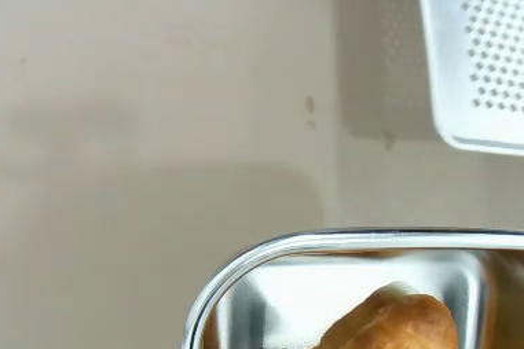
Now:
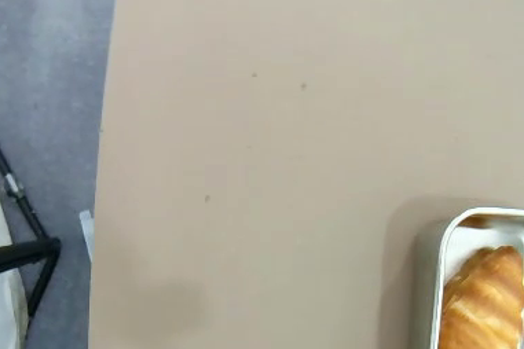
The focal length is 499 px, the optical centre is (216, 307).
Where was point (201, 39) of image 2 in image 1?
out of view
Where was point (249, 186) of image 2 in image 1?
out of view
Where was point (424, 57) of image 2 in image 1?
[154, 7]
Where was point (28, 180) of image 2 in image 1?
out of view
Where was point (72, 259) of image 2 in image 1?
hidden
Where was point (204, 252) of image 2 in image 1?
out of view
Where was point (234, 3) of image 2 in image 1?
out of view
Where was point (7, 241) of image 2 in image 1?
out of view
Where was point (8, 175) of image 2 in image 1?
out of view
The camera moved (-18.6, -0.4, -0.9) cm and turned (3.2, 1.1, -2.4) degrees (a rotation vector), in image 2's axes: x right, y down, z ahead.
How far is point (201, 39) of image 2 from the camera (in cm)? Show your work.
Same point in image 1: out of view, so can't triangulate
Depth ≈ 29.6 cm
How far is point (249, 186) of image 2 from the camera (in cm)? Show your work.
Same point in image 1: out of view, so can't triangulate
Depth ≈ 31.7 cm
